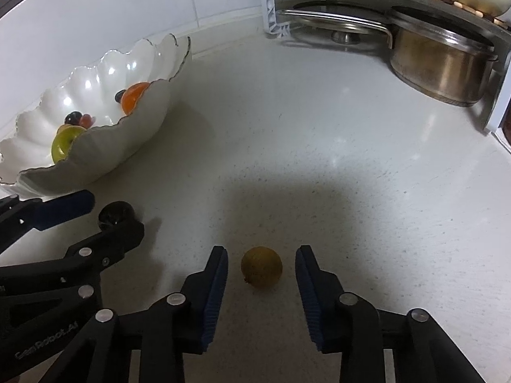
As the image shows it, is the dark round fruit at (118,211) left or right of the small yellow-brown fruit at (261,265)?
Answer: left
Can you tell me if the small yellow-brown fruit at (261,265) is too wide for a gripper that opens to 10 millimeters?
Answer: Yes
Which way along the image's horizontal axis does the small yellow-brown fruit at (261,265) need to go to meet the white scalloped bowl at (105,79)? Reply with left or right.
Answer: left
